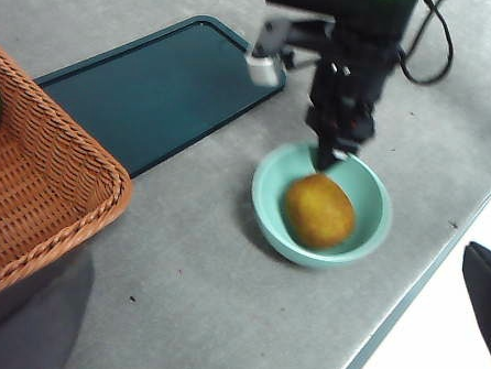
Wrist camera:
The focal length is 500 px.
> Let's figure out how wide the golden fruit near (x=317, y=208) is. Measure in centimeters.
Around 6.0cm.
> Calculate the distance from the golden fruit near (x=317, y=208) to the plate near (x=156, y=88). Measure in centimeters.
Around 24.0cm.
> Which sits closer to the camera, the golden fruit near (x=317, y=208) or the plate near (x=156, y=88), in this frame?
The golden fruit.
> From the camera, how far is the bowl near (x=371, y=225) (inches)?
Around 17.5in.
